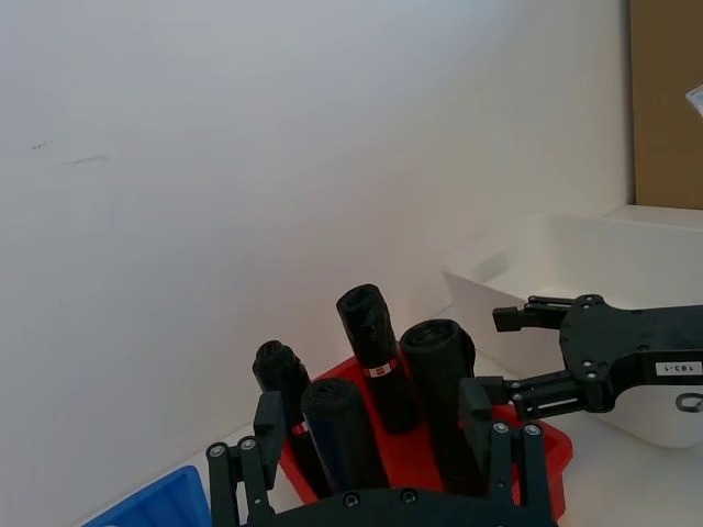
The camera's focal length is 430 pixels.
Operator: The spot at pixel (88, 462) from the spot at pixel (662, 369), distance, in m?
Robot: 0.52m or so.
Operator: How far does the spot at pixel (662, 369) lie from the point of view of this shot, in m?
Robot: Looks like 0.24m.
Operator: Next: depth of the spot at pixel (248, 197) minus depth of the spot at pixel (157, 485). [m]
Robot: The spot at pixel (248, 197) is farther by 0.11m.
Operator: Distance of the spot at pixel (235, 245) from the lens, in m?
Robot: Maybe 0.49m.
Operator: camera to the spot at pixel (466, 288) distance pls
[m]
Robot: I'd say 0.49m.
